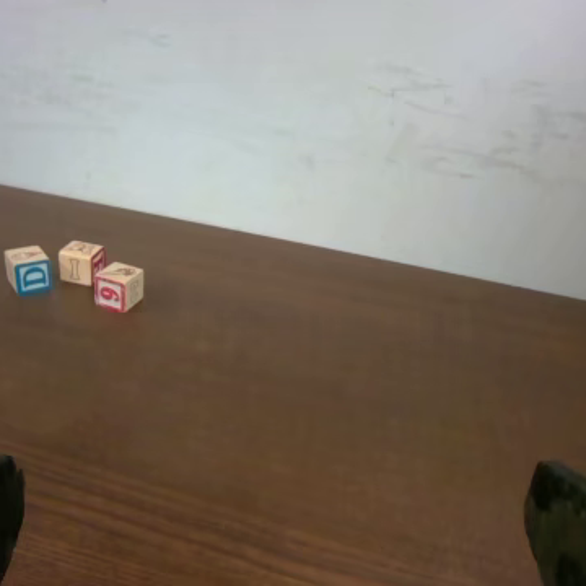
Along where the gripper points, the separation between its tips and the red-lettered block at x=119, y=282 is 0.335 metres.
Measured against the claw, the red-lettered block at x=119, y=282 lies left.
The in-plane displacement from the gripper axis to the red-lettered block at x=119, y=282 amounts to 0.131 metres left and 0.107 metres down.
